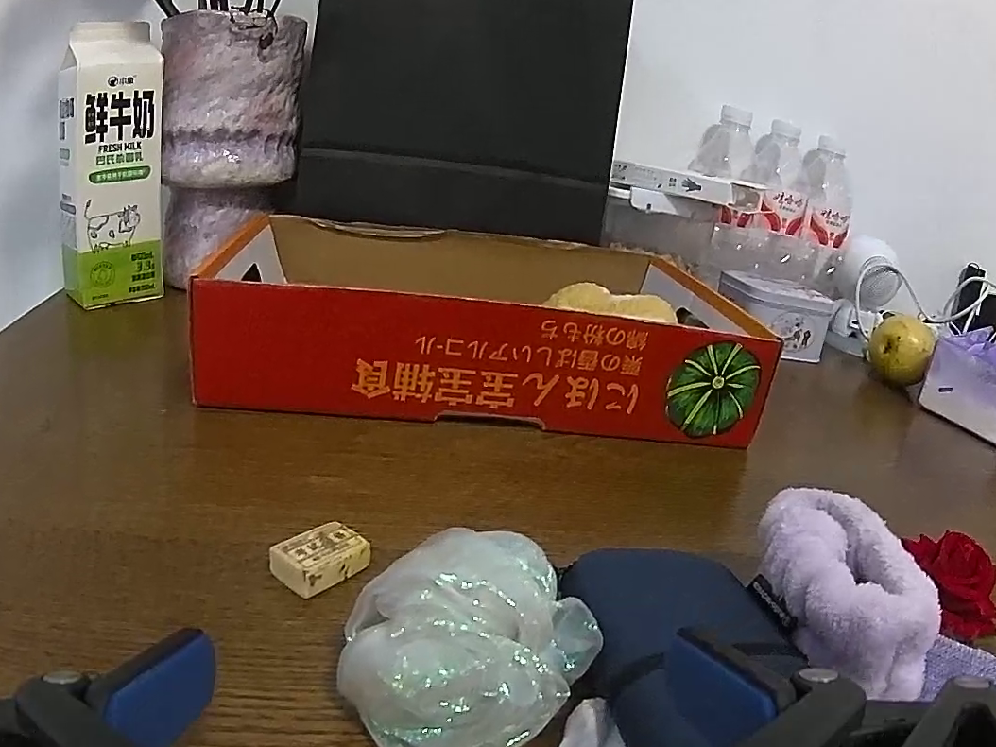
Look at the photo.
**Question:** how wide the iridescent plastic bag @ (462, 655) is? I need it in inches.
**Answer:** Approximately 2.5 in

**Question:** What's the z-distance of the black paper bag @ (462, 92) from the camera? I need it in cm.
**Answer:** Approximately 50.7 cm

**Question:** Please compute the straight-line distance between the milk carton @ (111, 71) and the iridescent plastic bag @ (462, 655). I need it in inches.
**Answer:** Approximately 19.7 in

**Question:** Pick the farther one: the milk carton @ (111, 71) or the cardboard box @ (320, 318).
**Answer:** The milk carton

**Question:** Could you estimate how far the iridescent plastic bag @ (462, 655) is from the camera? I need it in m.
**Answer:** Approximately 0.165 m

